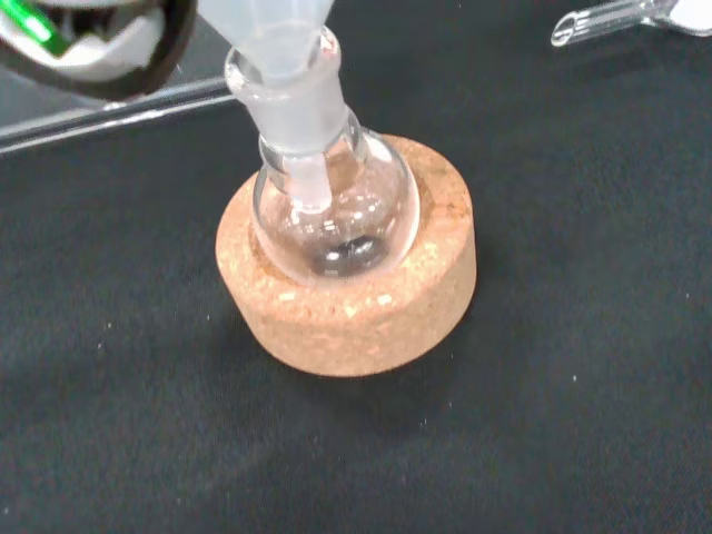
[request] Report the point-to-point distance between the point at x=109, y=323 and the funnel at x=272, y=28. Answer in a sentence.
[reply] My estimate is 13.6 cm.
[request] What is the distance between the camera and the funnel at x=272, y=28? Tell me briefly.
[reply] Somewhere near 13.7 cm.
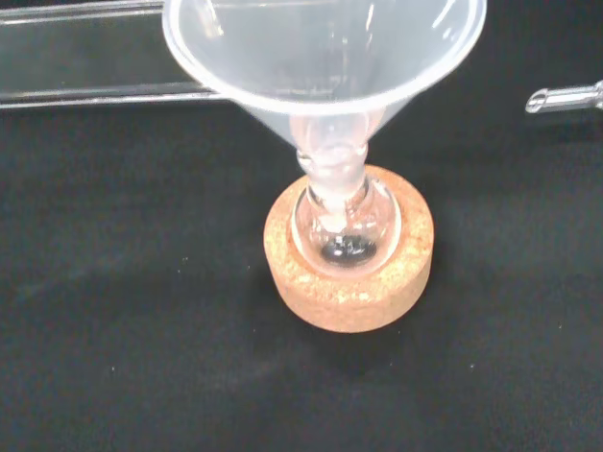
[request] Report the point-to-point distance between the flask at x=345, y=223 and the point at x=359, y=354. Answer in a sentence.
[reply] My estimate is 6.3 cm.
[request] What is the distance between the camera and the flask at x=345, y=223? Tell me briefly.
[reply] Somewhere near 24.9 cm.
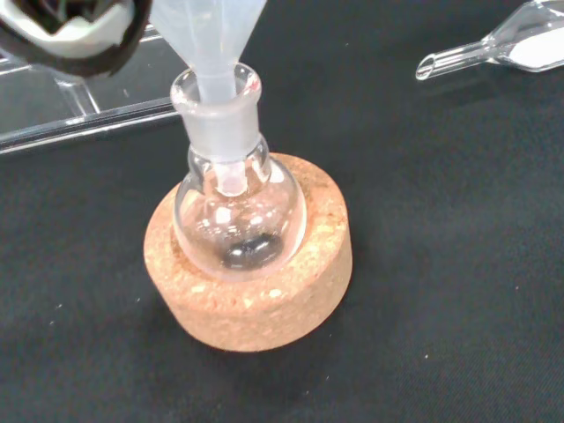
[request] Report the point-to-point distance between the round-bottom flask at x=239, y=210 and the point at x=129, y=393. Answer in a sentence.
[reply] My estimate is 8.0 cm.
[request] What is the distance between the camera and the round-bottom flask at x=239, y=210? Tell me briefly.
[reply] Somewhere near 18.2 cm.
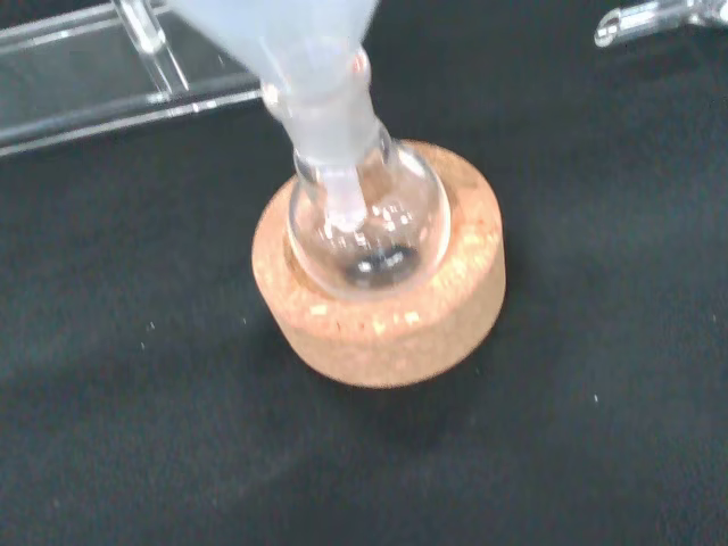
[request] Report the point-to-point distance between the point at x=157, y=166 and the round-bottom flask at x=365, y=228. Answer in a sentence.
[reply] My estimate is 14.5 cm.
[request] What is the distance between the camera and the round-bottom flask at x=365, y=228? Tell me briefly.
[reply] Somewhere near 19.4 cm.
